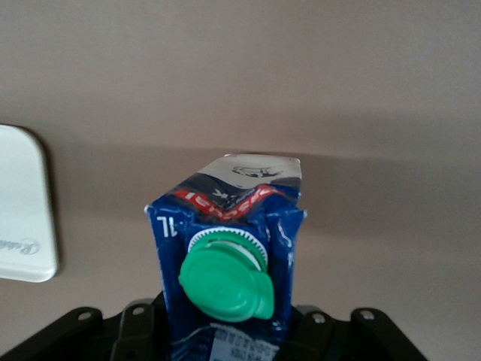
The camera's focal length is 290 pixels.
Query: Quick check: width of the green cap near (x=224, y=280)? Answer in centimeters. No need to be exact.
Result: 3cm.
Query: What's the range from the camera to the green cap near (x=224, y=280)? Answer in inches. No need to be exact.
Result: 4in.
